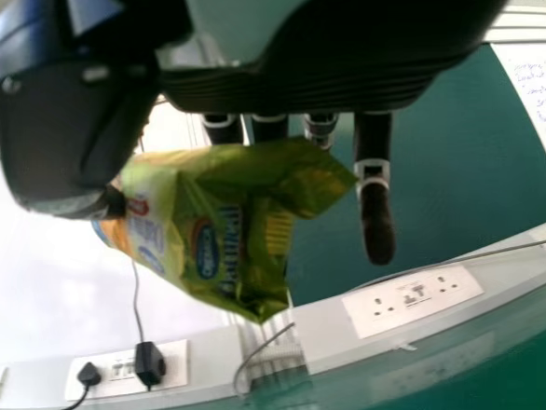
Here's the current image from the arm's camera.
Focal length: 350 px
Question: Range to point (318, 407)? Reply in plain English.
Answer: The distance from the camera to point (318, 407) is 39.8 centimetres.

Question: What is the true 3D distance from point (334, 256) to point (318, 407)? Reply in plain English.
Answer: Between point (334, 256) and point (318, 407), the distance is 27.5 centimetres.

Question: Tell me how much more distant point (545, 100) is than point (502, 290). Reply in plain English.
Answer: Measured from the camera, point (545, 100) sits behind point (502, 290) by 19.9 centimetres.

